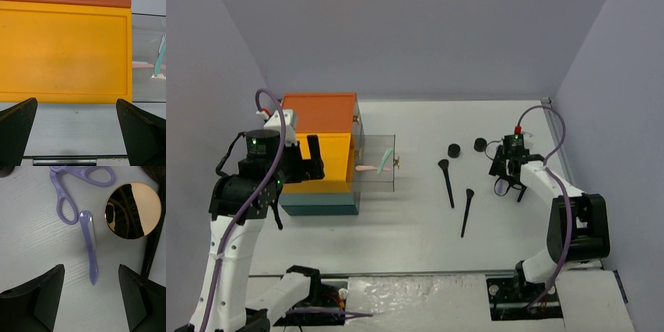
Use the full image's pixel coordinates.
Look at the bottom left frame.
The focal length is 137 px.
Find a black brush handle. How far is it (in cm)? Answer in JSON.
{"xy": [154, 242], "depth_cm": 17.9}
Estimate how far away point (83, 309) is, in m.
0.22
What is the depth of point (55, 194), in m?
0.18
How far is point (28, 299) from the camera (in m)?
0.07
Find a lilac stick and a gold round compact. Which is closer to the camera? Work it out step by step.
Lilac stick: at (89, 244), depth ≈ 19.3 cm
Gold round compact: at (133, 210), depth ≈ 14.1 cm
Depths: 14.1 < 19.3
Closer: gold round compact
